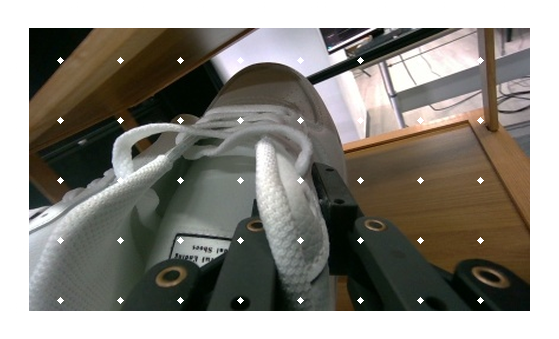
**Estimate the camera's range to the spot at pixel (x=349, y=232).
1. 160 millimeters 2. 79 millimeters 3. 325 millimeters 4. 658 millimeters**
2. 79 millimeters

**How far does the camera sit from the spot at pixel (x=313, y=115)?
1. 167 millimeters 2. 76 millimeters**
1. 167 millimeters

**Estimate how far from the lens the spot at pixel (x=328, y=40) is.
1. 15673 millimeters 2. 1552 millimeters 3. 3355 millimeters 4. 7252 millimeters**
2. 1552 millimeters

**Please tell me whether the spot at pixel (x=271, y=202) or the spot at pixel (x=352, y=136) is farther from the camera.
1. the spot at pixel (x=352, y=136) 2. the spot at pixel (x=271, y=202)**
1. the spot at pixel (x=352, y=136)

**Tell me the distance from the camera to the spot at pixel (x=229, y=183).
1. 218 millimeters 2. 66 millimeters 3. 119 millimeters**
3. 119 millimeters

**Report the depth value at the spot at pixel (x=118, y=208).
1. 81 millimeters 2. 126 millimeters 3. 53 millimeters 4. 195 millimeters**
1. 81 millimeters

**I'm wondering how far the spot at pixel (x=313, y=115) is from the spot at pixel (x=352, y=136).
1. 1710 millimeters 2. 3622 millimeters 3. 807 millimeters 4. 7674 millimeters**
1. 1710 millimeters

